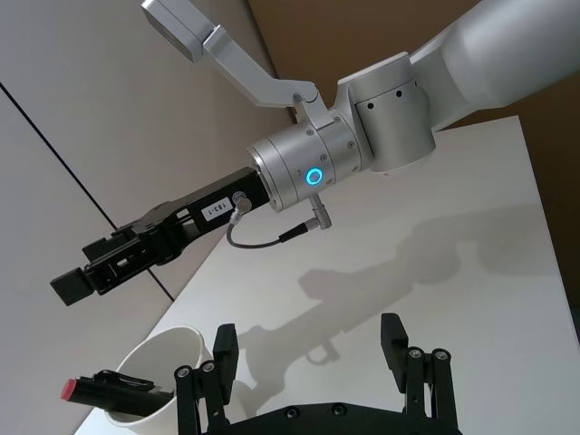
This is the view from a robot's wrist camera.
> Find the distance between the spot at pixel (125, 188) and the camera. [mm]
The depth is 495 millimetres.
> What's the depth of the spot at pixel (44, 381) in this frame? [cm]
Roughly 38.3 centimetres from the viewpoint.
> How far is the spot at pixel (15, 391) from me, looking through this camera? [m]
Maybe 0.361 metres.
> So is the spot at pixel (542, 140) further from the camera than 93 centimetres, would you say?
Nope
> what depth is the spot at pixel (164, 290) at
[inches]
Roughly 20.9 inches from the viewpoint.
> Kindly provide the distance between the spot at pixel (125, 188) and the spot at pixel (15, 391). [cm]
Around 25.9 centimetres, point to point.
